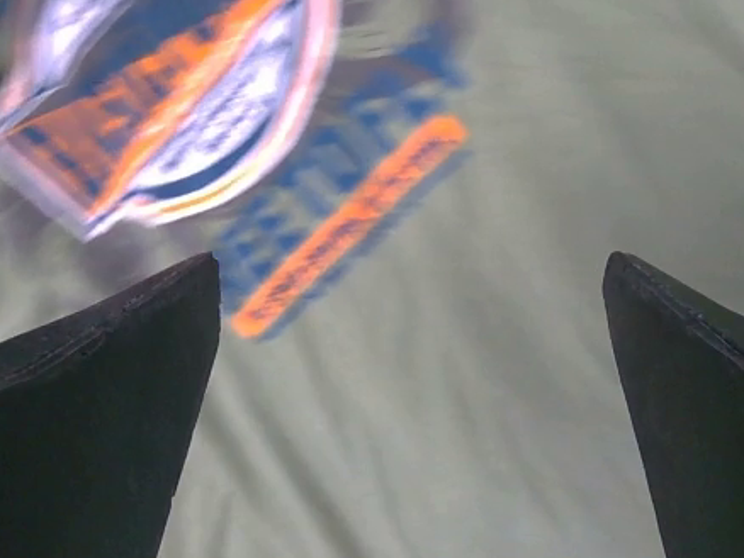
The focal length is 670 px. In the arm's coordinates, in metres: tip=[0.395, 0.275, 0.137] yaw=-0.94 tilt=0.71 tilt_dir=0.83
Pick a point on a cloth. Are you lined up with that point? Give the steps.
Cloth: at (631, 33)
Spot straight below the gripper: (476, 179)
Offset right in the picture ≈ 0.057 m
Offset up in the picture ≈ 0.055 m
Picture right, in the arm's axes = (cos(yaw), sin(yaw)) = (cos(-0.94), sin(-0.94)) = (0.590, -0.808)
Picture up, in the arm's axes = (-sin(yaw), cos(yaw)) = (0.808, 0.590)
Move = offset right × picture right + offset up × picture up = 0.057 × (0.590, -0.808) + 0.055 × (0.808, 0.590) = (0.078, -0.014) m
Goal = tip + move = (0.395, 0.275) + (0.078, -0.014) = (0.473, 0.261) m
Distance to move = √(0.078² + (-0.014)²) = 0.079 m
Lined up (within 0.02 m)? 0.079 ≥ 0.02, so no
